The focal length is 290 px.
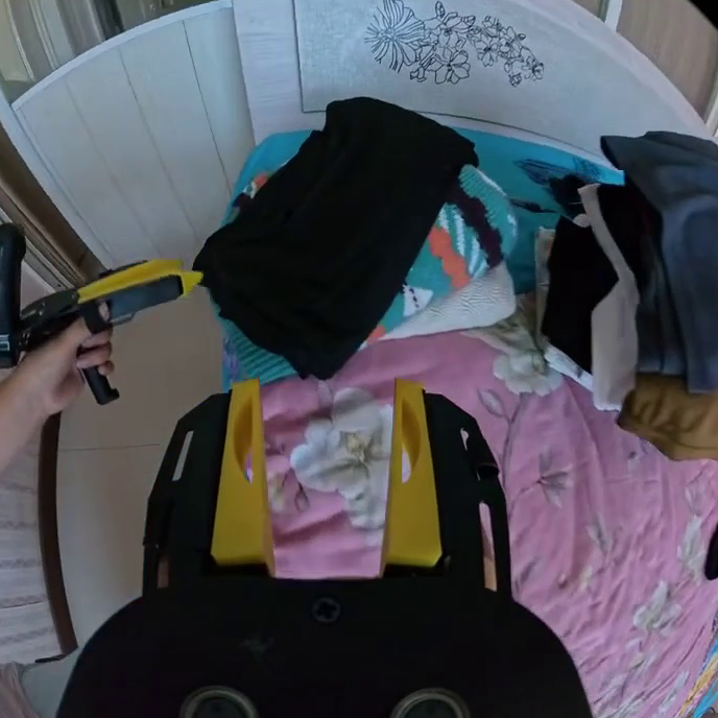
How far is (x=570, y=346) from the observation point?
31.4 centimetres

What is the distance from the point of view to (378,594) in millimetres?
44

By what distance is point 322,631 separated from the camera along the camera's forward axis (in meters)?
0.037

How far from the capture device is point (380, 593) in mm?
44
